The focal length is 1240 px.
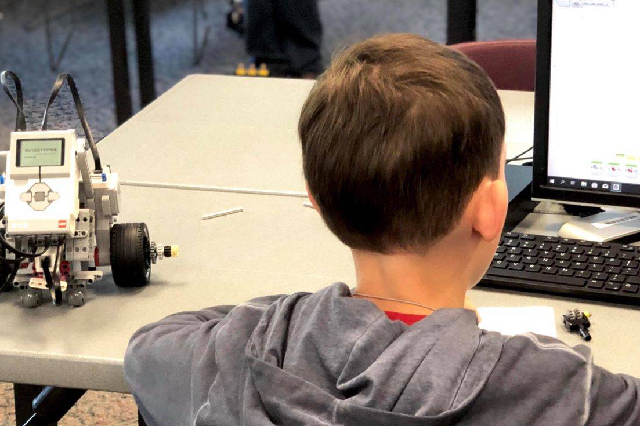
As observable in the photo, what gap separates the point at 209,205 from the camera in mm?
1579

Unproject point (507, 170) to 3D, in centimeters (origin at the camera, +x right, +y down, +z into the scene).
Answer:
(24, -5, 155)

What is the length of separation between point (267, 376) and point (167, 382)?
0.52 ft

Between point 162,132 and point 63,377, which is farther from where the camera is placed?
point 162,132

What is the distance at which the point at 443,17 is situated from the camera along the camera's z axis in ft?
15.4

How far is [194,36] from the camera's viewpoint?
4423mm

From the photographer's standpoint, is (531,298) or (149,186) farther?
(149,186)

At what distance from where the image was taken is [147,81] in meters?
3.92

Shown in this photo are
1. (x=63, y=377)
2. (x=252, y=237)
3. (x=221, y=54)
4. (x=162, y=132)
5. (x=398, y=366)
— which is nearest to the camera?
(x=398, y=366)

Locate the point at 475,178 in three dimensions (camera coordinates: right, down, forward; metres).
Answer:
(0.12, -0.03, 0.94)

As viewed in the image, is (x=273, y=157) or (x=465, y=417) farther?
(x=273, y=157)

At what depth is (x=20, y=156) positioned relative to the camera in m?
1.29

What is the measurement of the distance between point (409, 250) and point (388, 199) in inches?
2.1

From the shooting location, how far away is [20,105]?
136cm

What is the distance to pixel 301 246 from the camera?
1.45 meters

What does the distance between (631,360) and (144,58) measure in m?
2.90

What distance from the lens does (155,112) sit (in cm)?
193

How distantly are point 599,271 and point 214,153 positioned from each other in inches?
25.2

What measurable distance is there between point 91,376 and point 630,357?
521 millimetres

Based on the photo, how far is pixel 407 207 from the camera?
93cm

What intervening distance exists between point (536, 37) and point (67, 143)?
0.53 meters

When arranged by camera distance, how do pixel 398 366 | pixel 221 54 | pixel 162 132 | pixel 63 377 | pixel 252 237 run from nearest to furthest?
pixel 398 366 < pixel 63 377 < pixel 252 237 < pixel 162 132 < pixel 221 54

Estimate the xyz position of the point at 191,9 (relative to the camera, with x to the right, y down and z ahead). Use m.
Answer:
(-0.52, -0.82, 5.01)
